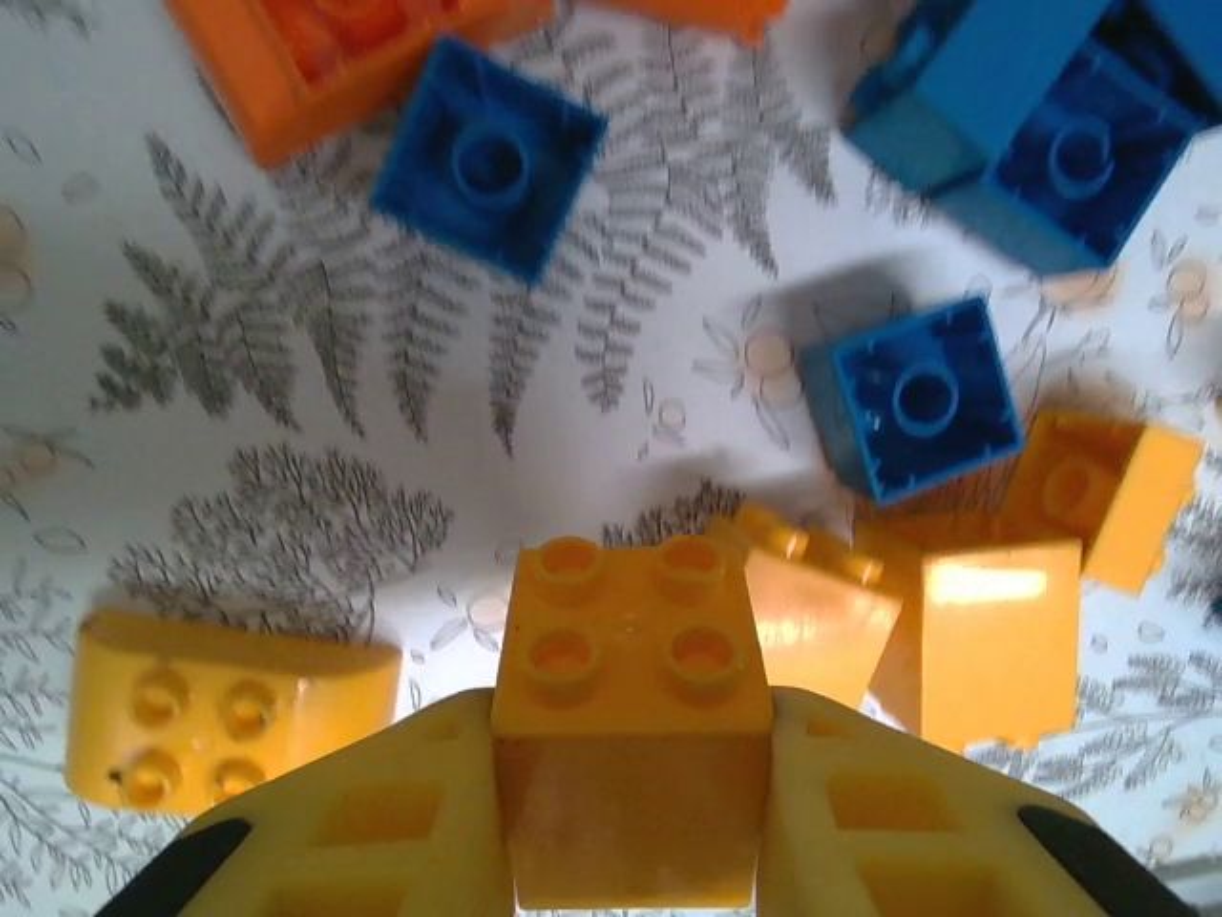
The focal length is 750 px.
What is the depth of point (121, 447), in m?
0.15
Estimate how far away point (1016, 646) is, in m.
0.14
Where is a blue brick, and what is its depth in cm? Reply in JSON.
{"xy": [489, 161], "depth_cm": 13.1}
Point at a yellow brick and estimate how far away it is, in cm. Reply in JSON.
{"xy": [634, 705], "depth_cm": 8.0}
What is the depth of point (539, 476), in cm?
15.8
